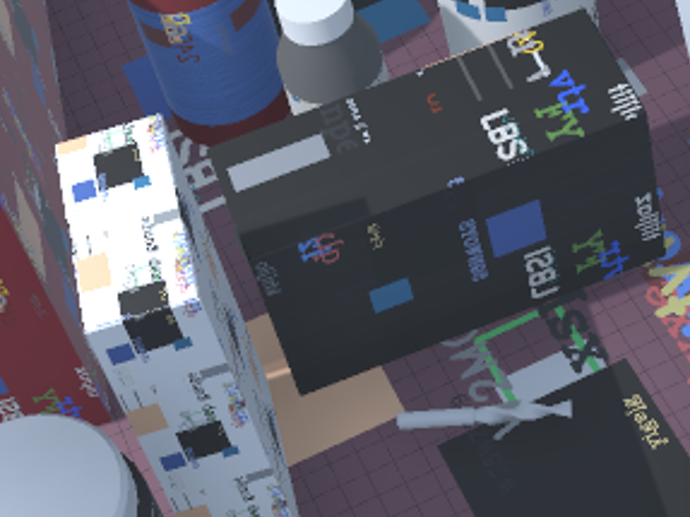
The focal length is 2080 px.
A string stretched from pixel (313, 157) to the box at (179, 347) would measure 13.9 cm.
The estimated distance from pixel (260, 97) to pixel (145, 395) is 25.1 cm.
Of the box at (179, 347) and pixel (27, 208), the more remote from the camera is pixel (27, 208).
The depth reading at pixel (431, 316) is 83.0 cm.
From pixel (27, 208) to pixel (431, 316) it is 16.4 cm.
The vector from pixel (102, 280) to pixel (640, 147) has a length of 22.8 cm.
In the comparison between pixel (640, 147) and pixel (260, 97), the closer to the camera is pixel (640, 147).
